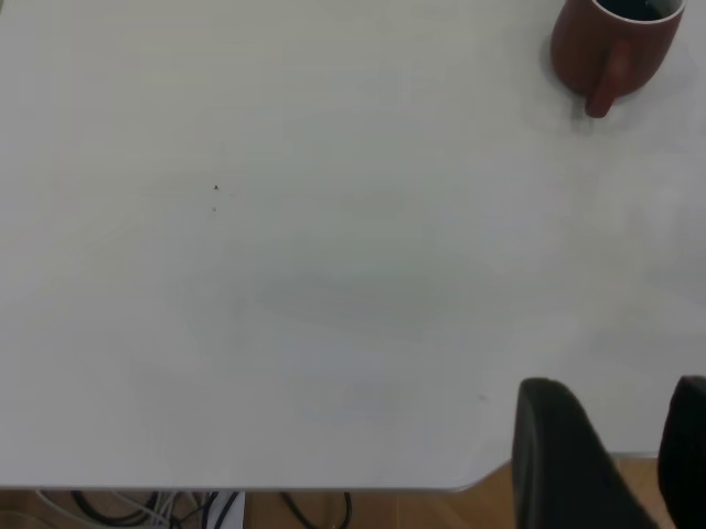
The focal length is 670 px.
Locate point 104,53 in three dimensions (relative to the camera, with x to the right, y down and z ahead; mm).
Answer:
(-221, -189, 588)

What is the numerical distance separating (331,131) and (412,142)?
0.220ft

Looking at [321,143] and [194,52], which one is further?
[194,52]

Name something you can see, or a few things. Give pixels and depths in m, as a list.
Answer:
- red cup [612,43]: 0.521 m

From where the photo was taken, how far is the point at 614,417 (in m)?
0.461

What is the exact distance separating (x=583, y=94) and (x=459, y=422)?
30.6 centimetres

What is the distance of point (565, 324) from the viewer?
489 mm

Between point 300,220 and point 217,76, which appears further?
point 217,76

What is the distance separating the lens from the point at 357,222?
522 millimetres

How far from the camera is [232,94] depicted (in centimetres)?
57.3

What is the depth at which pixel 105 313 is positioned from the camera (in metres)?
0.485

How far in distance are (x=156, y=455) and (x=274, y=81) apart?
1.050 ft

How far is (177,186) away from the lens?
53.2 cm

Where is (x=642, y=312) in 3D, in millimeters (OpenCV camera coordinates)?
(205, 29, 494)

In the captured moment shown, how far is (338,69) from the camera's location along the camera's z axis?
0.587m

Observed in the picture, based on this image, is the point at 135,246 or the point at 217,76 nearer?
the point at 135,246

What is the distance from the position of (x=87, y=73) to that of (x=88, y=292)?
0.206 meters

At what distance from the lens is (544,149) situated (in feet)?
1.820
